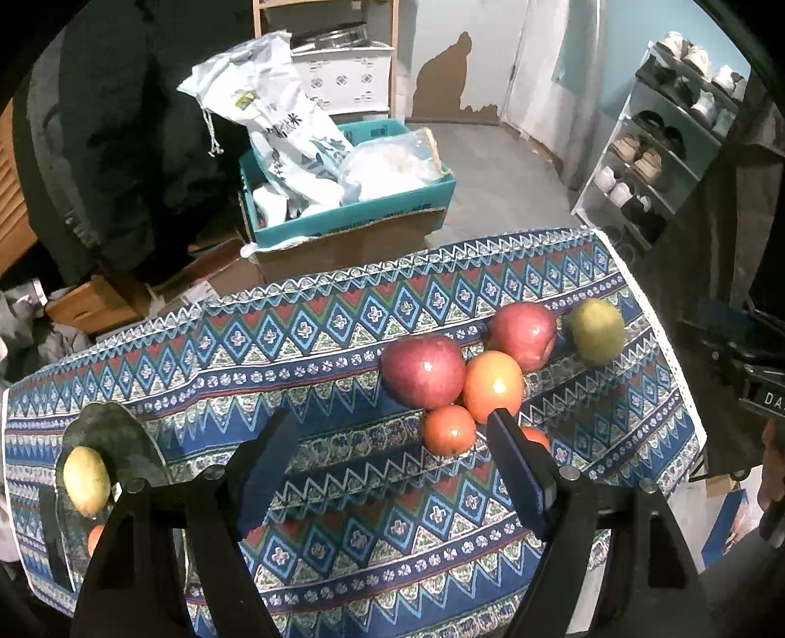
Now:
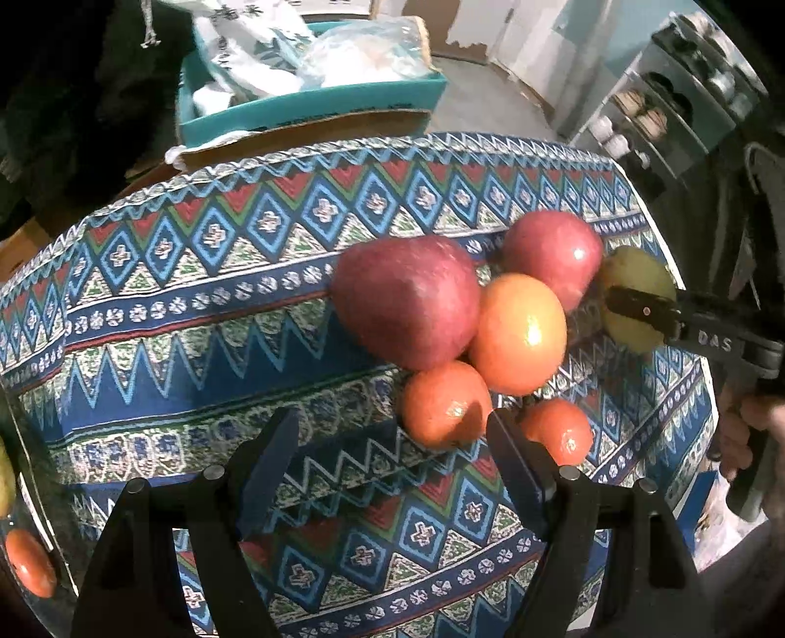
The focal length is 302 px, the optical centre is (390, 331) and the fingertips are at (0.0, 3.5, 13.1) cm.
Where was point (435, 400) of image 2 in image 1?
[441, 427]
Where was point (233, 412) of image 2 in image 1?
[323, 436]
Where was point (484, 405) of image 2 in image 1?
[471, 430]
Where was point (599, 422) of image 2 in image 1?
[570, 446]
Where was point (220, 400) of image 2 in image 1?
[316, 430]
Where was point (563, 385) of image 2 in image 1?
[538, 420]
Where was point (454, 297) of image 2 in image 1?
[447, 371]
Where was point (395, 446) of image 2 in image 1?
[420, 457]
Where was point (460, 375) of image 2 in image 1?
[455, 413]
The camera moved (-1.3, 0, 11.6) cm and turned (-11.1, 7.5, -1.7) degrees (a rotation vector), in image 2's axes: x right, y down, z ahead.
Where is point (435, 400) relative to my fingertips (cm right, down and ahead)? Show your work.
Match in image 1: (441, 427)
Lens distortion: small
Without the rotation = (441, 427) rotated by (11.1, -7.5, 1.7) degrees = (398, 366)
Disparity in x = 398 - 435 = -37 px
Pixels from centre = 398 - 390 = 8 px
Depth = (focal length * move right - pixels from centre * move ahead) / disparity = (302 * (-1.3) - 8 * 11.6) / (-37) = (-392.6 - 92.8) / (-37) = -485.4 / (-37) = 13.1 cm
Right of the camera = (x - centre x) * depth / focal length = (435 - 390) * 13.1 / 302 = 2.0 cm
Down from the camera = (y - centre y) * depth / focal length = (400 - 331) * 13.1 / 302 = 3.0 cm
Offset = (right, down, depth) - fingertips = (2.0, 3.0, 13.1) - (0.0, 3.5, 13.1) = (2.0, -0.5, 0.0) cm
Between the fingers? maybe
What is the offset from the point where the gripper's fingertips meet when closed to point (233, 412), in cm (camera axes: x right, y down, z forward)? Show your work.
Match in image 1: (323, 436)
Lens distortion: too large to triangulate
Depth ≈ 13.8 cm
Right of the camera ≈ -8.2 cm
Down from the camera ≈ 4.2 cm
Offset = (right, down, depth) - fingertips = (-8.2, 4.2, 13.8) - (0.0, 3.5, 13.1) = (-8.2, 0.7, 0.7) cm
Between the fingers? no
